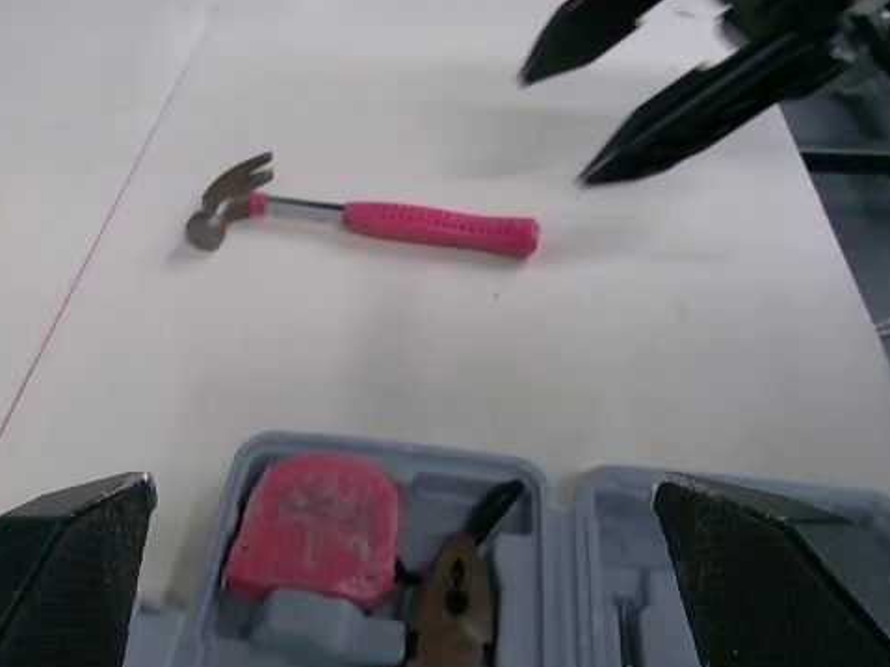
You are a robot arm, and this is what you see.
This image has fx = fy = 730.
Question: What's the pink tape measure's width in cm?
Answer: 5.7

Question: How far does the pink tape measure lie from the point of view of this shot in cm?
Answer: 26.2

